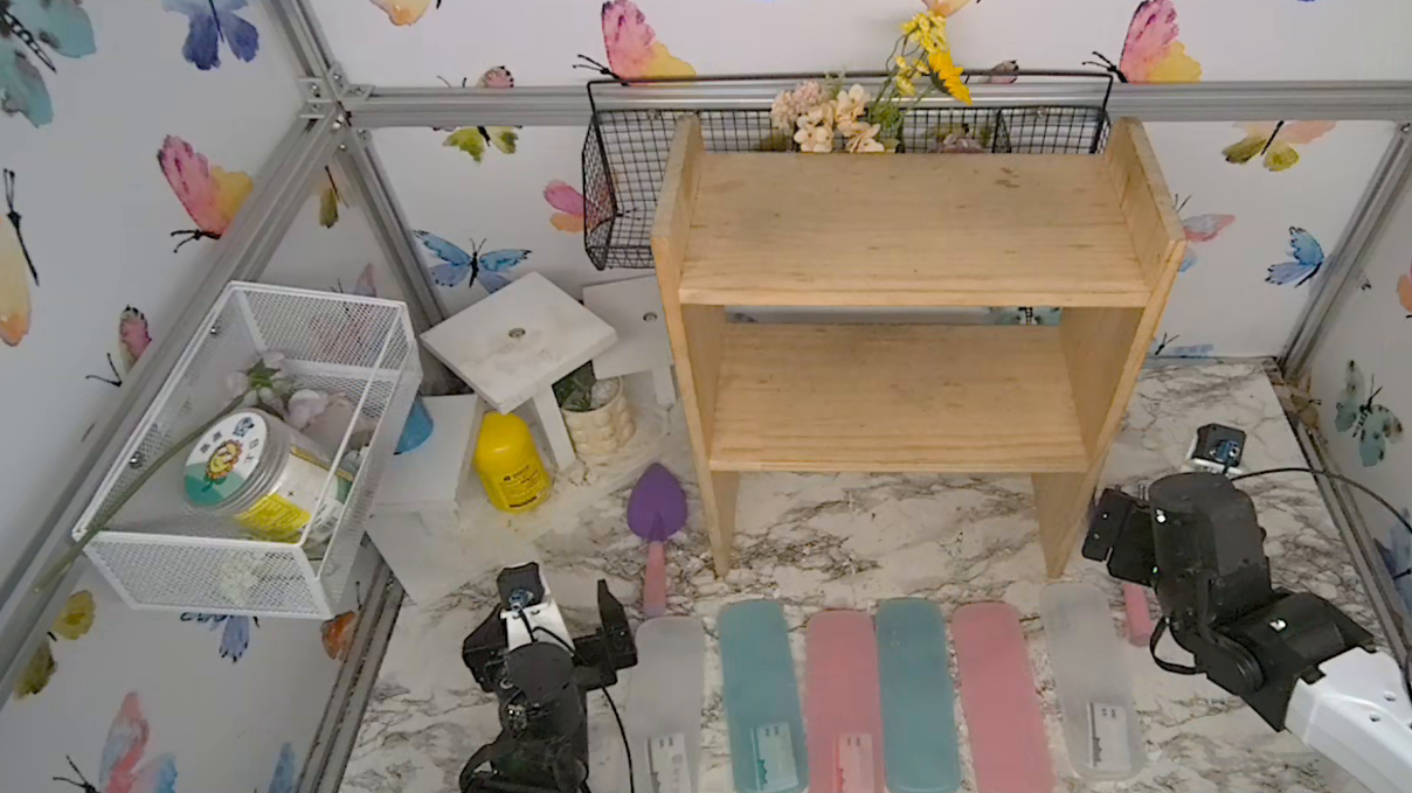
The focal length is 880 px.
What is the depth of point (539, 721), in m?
0.631
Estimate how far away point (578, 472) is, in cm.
110.0
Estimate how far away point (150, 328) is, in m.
0.747
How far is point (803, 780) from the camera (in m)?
0.859
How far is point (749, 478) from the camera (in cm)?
111.4
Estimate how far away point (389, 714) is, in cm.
91.9
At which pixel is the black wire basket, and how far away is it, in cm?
(620, 160), 98.6 cm
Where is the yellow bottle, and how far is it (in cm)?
(510, 464), 99.4 cm
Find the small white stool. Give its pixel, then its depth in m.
(514, 346), 0.942 m
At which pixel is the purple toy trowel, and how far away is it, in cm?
(658, 508), 108.8 cm
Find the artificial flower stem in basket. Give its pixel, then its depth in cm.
(296, 405), 76.8 cm
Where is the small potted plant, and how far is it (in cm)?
(596, 411), 106.7 cm
